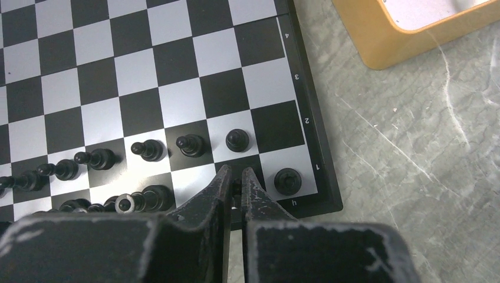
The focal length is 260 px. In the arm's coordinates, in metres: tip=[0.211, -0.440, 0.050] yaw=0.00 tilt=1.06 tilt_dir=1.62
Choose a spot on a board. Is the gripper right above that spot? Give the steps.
Board: at (131, 71)
Where the gripper would land: (243, 174)
Offset right in the image ≈ -0.086 m
Offset up in the image ≈ 0.077 m
Image right, in the arm's axes = (cos(yaw), sin(yaw)) = (cos(0.00), sin(0.00)) = (1.000, 0.000)
Image up, in the arm's axes = (-sin(yaw), cos(yaw)) = (0.000, 1.000)
Move = offset right · image right + offset up · image up = -0.086 · (1.000, 0.000) + 0.077 · (0.000, 1.000) = (-0.086, 0.077) m
Target = tip + move = (0.211, -0.440) + (-0.086, 0.077) = (0.125, -0.363) m
Distance to move = √((-0.086)² + 0.077²) = 0.115 m
Lined up (within 0.02 m)? 0.115 ≥ 0.02, so no
